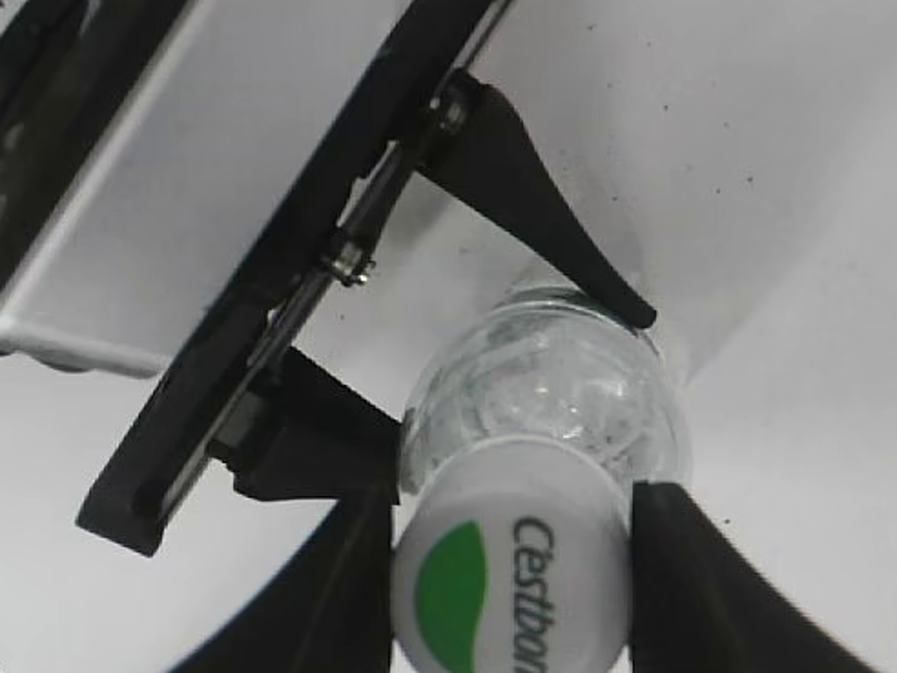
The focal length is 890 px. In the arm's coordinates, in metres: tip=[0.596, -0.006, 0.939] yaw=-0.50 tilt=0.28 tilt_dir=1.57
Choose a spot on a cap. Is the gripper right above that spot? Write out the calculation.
Cap: at (511, 599)
Spot straight below the gripper: (515, 552)
Error right in the picture ≈ 0.000 m
Error up in the picture ≈ -0.001 m
Picture right, in the arm's axes = (cos(yaw), sin(yaw)) = (cos(-0.50), sin(-0.50)) = (0.878, -0.479)
Picture up, in the arm's axes = (-sin(yaw), cos(yaw)) = (0.479, 0.878)
Move = error right × picture right + error up × picture up = 0.000 × (0.878, -0.479) + (-0.001) × (0.479, 0.878) = (0.000, -0.001) m
Target = tip + move = (0.596, -0.006) + (0.000, -0.001) = (0.596, -0.007) m
Length of the move = √(0.000² + (-0.001)²) = 0.001 m
Lined up (within 0.02 m)? 0.001 < 0.02, so yes
